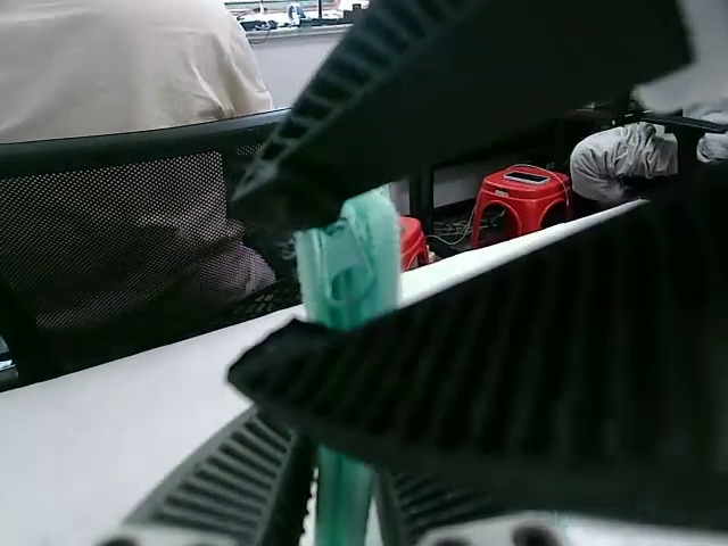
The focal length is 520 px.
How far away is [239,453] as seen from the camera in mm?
95

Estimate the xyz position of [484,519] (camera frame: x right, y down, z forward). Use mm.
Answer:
(19, 37, 75)

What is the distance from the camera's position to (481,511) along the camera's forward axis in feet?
0.26

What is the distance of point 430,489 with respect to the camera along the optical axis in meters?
0.08

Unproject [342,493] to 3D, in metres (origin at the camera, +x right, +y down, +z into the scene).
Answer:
(-0.002, 0.047, 0.107)

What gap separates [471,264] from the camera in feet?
1.35

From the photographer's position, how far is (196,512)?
8.1 centimetres

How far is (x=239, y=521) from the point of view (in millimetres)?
81

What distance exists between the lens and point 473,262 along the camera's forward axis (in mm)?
413

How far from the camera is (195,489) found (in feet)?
0.28
